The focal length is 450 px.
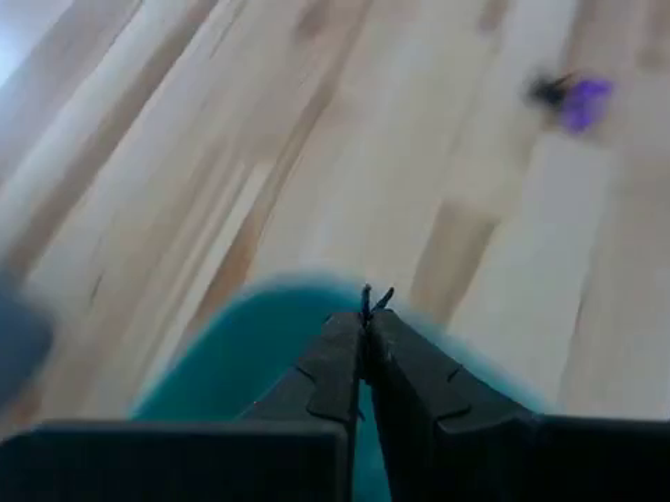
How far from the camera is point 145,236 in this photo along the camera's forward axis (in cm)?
23.3

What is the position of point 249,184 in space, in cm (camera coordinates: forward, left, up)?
(24.8, 4.7, 3.6)

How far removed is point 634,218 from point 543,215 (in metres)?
0.052

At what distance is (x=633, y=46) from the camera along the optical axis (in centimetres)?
30.0

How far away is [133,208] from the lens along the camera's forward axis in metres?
0.238

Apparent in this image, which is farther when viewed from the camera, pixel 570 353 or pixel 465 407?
pixel 570 353

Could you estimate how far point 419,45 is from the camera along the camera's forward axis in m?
0.290

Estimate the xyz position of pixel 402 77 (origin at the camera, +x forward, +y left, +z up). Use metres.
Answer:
(0.280, -0.042, 0.107)

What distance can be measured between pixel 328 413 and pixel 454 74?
27.0 cm

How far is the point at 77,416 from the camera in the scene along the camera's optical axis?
20.1 cm

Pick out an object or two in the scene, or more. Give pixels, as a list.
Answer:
- spider-like trinket [366,294]

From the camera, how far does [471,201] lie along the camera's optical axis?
0.252 metres

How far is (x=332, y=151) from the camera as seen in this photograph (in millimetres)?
259

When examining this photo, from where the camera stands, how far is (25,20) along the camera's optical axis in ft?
0.915

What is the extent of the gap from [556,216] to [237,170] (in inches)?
7.02

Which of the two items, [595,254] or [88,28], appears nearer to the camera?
[595,254]

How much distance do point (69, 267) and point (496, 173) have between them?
235 millimetres

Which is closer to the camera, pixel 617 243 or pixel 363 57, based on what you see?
pixel 617 243
